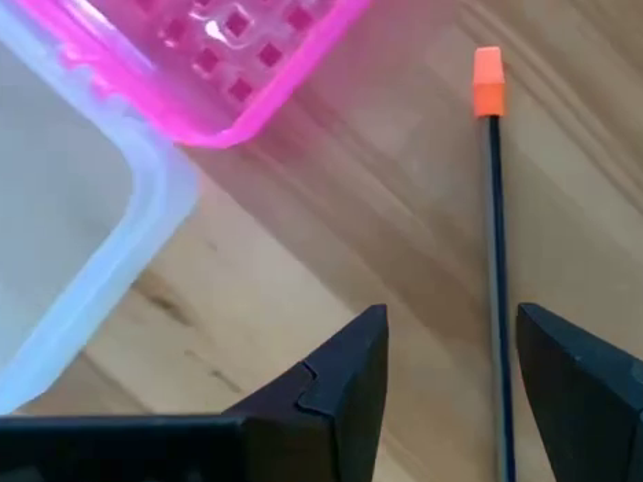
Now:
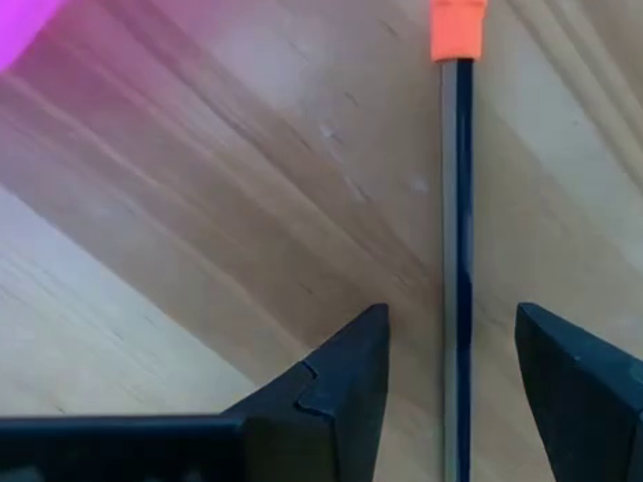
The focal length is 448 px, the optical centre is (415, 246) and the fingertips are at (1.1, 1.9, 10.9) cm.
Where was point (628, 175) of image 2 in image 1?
[613, 185]
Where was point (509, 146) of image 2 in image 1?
[528, 169]
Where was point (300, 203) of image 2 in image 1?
[404, 214]
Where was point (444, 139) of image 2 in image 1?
[486, 165]
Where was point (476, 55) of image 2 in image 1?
[500, 113]
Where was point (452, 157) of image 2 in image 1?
[492, 176]
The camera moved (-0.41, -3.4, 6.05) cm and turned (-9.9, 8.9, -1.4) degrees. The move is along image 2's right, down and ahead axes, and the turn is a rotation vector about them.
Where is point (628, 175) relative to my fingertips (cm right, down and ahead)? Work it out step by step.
Match in image 1: (613, 185)
Lens distortion: small
Corrected for the turn = (613, 185) rotated by (9.9, -8.9, 1.4) degrees = (542, 113)
Parallax in x = 542 - 628 = -86 px
Pixels from centre = 542 - 415 = 127 px
Depth = (focal length * move right - pixels from centre * move ahead) / parallax = (448 * (-0.41) - 127 * 6.05) / (-86) = (-183.68 - 768.35) / (-86) = -952.03 / (-86) = 11.1 cm
Right of the camera = (x - centre x) * depth / focal length = (628 - 415) * 11.1 / 448 = 5.3 cm
Down from the camera = (y - centre y) * depth / focal length = (175 - 246) * 11.1 / 448 = -1.8 cm
Offset = (right, down, depth) - fingertips = (5.3, -1.8, 11.1) - (1.1, 1.9, 10.9) = (4.2, -3.7, 0.2) cm
Is that point where the fingertips would close? no
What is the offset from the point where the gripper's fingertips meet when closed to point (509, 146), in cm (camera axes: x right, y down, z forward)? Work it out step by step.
Match in image 1: (528, 169)
Lens distortion: small
Corrected for the turn = (528, 169) rotated by (9.9, -8.9, 1.4) degrees = (462, 91)
Parallax in y = 91 - 146 = -55 px
Pixels from centre = 91 - 246 = -155 px
Depth = (focal length * move down - pixels from centre * move ahead) / parallax = (448 * (-3.4) - (-155) * 6.05) / (-55) = (-1523.2 - (-937.75)) / (-55) = -585.45 / (-55) = 10.6 cm
Right of the camera = (x - centre x) * depth / focal length = (509 - 415) * 10.6 / 448 = 2.2 cm
Down from the camera = (y - centre y) * depth / focal length = (146 - 246) * 10.6 / 448 = -2.4 cm
Offset = (right, down, depth) - fingertips = (2.2, -2.4, 10.6) - (1.1, 1.9, 10.9) = (1.1, -4.3, -0.3) cm
Is that point where the fingertips would close? no
